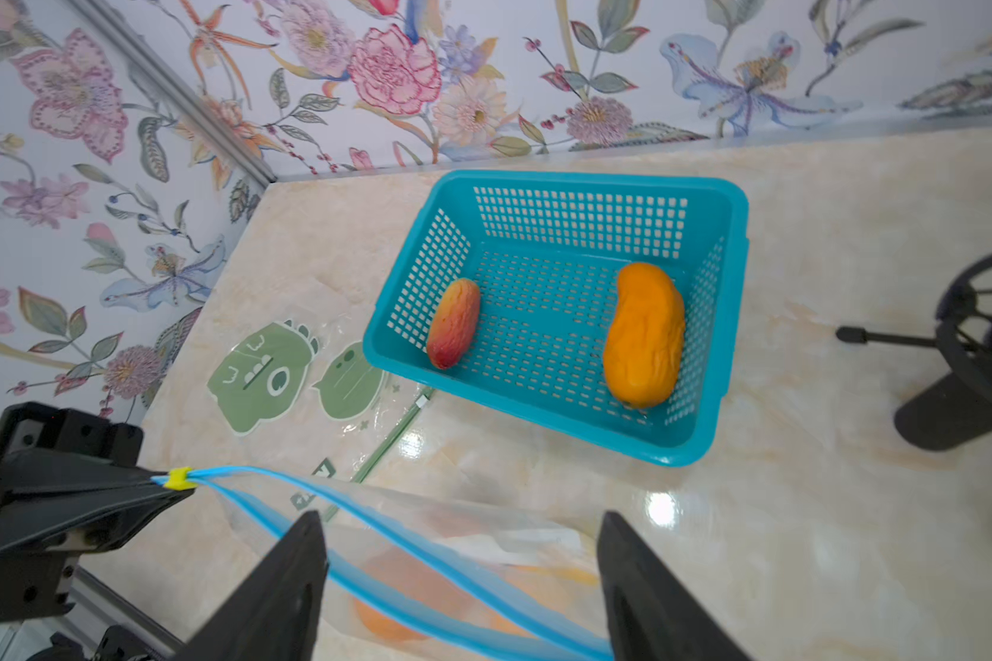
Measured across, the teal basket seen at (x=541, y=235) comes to 0.356 metres.
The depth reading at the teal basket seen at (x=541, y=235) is 0.526 metres.
